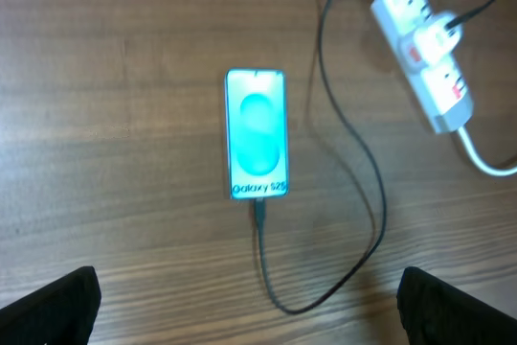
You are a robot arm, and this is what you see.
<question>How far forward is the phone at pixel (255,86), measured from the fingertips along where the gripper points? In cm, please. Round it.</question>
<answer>Around 29 cm to go.</answer>
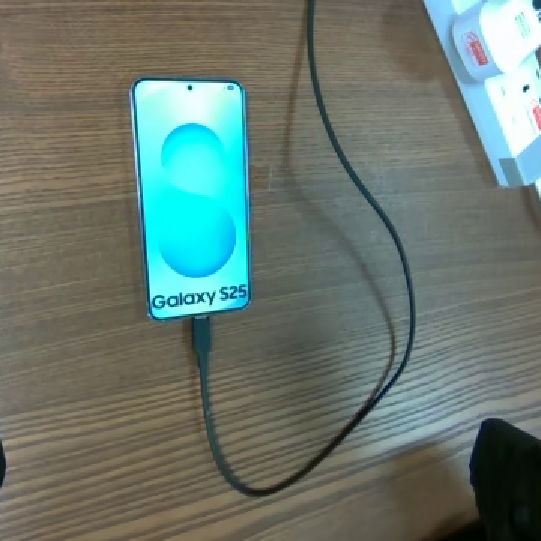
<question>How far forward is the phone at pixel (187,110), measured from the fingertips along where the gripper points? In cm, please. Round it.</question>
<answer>Around 23 cm to go.</answer>
